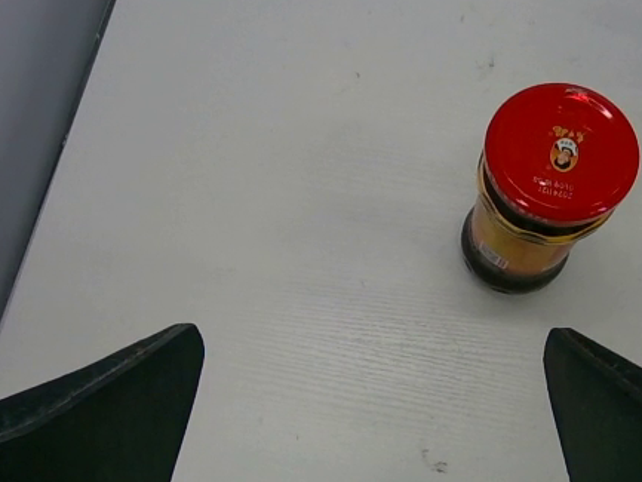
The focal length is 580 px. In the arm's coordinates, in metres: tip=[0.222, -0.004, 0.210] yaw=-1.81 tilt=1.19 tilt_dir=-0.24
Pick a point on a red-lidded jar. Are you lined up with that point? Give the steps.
Red-lidded jar: at (559, 159)
Where the gripper would land, going straight down: (391, 405)
Error right in the picture ≈ 0.072 m
Error up in the picture ≈ 0.088 m
Picture right, in the arm's axes = (cos(yaw), sin(yaw)) = (cos(-1.81), sin(-1.81)) = (-0.237, -0.972)
Picture up, in the arm's axes = (-sin(yaw), cos(yaw)) = (0.972, -0.237)
Move = error right × picture right + error up × picture up = 0.072 × (-0.237, -0.972) + 0.088 × (0.972, -0.237) = (0.068, -0.091) m
Goal = tip + move = (0.222, -0.004) + (0.068, -0.091) = (0.290, -0.095) m
Distance to move = √(0.068² + (-0.091)²) = 0.114 m
Lined up (within 0.02 m)? 0.114 ≥ 0.02, so no
